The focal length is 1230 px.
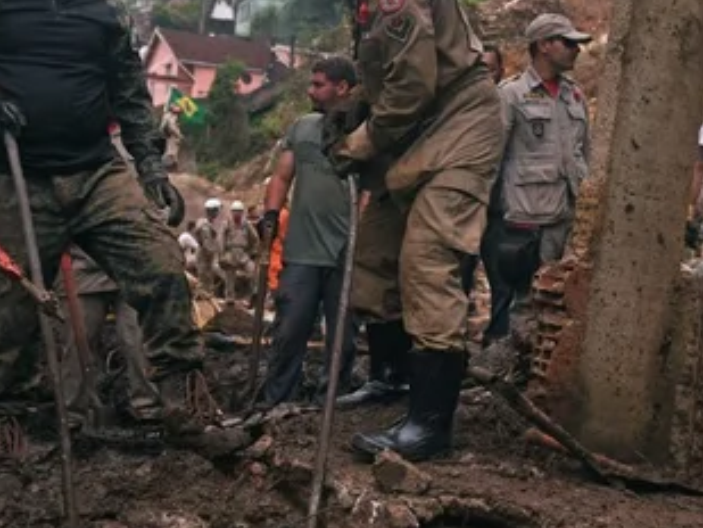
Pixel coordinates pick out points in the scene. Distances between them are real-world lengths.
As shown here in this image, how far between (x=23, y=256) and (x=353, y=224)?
1504mm

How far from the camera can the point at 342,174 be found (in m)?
5.08

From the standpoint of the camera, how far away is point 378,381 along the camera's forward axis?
20.0 feet

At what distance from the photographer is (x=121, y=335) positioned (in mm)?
6233

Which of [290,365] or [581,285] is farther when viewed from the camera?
[290,365]

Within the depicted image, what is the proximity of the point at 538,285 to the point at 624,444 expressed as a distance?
2.25ft

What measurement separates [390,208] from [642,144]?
43.5 inches

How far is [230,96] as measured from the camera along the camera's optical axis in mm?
36527

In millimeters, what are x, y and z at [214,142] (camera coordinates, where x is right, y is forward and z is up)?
(-3958, 35929, 3556)

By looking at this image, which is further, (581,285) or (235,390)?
(235,390)

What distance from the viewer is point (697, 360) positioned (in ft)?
15.4

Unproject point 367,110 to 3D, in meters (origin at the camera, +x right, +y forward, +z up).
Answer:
(0.07, 5.16, 0.65)

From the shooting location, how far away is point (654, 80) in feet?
15.3

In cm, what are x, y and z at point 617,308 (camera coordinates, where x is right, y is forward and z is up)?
(102, 466, -17)

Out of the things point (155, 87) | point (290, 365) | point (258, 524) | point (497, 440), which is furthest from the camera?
point (155, 87)

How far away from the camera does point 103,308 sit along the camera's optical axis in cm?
658

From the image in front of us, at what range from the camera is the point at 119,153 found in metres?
5.53

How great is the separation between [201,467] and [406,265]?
3.50ft

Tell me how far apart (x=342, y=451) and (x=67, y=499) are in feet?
3.74

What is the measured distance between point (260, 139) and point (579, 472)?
30390 millimetres

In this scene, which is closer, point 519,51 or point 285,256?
point 285,256

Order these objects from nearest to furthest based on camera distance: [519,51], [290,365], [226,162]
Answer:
1. [290,365]
2. [519,51]
3. [226,162]

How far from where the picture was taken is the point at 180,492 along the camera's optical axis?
443cm
